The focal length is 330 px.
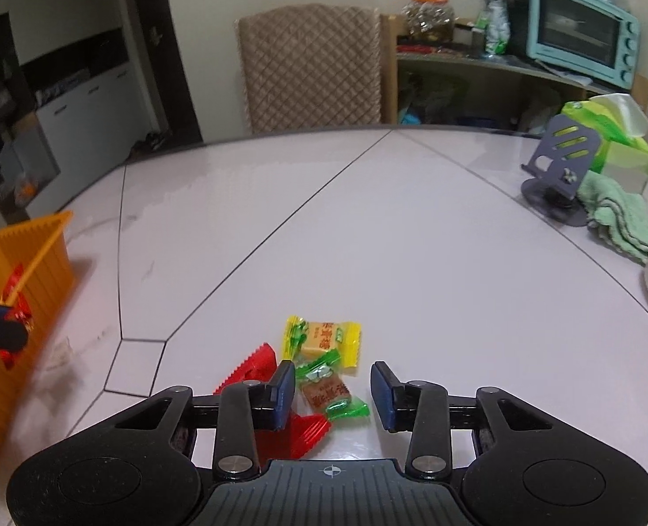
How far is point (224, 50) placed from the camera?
3.402 ft

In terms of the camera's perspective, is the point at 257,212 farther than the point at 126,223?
No

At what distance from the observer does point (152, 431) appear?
0.060 meters

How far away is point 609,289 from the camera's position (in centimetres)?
20.3

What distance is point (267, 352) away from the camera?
7.17 inches

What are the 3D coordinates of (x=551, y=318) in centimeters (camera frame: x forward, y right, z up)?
(19.5, 16.4, -3.7)

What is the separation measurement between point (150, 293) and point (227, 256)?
75 mm

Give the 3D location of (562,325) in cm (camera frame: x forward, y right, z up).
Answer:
(18.9, 17.1, -4.2)

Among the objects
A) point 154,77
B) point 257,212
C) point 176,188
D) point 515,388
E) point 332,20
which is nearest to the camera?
point 515,388

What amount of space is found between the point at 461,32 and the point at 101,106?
2522mm

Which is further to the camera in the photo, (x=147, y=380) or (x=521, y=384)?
(x=147, y=380)

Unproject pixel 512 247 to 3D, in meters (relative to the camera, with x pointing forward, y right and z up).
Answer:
(0.250, 0.161, 0.016)

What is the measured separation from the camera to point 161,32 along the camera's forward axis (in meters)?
2.140

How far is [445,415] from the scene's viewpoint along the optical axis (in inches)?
2.86

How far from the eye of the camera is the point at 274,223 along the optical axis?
0.300m

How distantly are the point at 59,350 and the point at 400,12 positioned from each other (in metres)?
1.254

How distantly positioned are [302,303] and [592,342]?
0.218m

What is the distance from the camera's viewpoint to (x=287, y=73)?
2.932 ft

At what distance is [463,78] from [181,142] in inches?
93.31

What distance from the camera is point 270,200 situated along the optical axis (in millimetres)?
330

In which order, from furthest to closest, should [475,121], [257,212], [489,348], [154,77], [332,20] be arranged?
[154,77] → [475,121] → [332,20] → [257,212] → [489,348]

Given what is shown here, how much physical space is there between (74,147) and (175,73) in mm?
1200

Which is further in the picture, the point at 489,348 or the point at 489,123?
the point at 489,123
